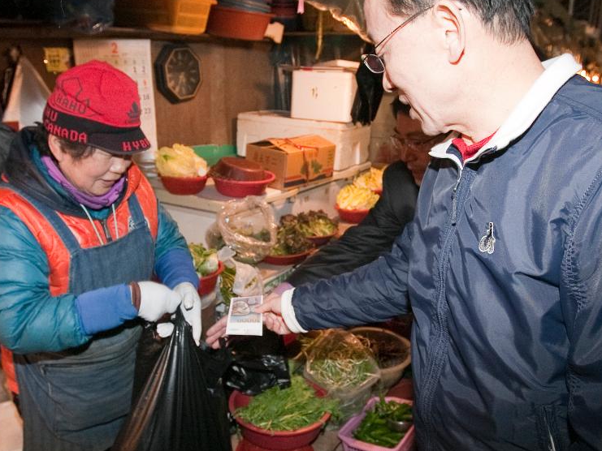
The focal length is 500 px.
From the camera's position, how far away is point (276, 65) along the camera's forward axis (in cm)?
551

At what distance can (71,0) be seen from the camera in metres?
2.97

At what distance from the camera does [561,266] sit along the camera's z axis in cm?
113

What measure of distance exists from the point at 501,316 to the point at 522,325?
5cm

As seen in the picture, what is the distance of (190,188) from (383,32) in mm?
2550

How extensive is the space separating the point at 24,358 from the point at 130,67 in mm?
2479

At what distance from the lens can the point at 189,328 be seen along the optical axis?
2.18 meters

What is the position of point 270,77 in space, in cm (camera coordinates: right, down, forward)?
(-34, -165, 549)

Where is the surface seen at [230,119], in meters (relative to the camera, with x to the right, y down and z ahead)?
(-0.74, -1.10, 5.11)

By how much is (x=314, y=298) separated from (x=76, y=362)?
1.16 meters

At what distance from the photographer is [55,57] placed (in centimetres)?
360

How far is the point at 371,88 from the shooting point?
3.64 meters

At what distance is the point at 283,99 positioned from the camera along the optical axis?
220 inches

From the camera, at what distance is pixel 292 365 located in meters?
3.23

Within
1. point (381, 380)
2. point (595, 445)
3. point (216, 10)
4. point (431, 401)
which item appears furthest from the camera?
point (216, 10)

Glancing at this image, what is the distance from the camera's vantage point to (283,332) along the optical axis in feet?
7.17

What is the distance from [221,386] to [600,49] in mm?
15566

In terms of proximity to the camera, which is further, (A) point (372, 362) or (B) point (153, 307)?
(A) point (372, 362)

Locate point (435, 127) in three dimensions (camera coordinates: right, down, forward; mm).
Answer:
(374, -275, 1401)

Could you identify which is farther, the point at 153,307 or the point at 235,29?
the point at 235,29

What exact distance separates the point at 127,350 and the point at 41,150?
40.7 inches

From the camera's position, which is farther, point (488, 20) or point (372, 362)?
point (372, 362)

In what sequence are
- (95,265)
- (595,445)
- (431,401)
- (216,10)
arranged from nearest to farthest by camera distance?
1. (595,445)
2. (431,401)
3. (95,265)
4. (216,10)
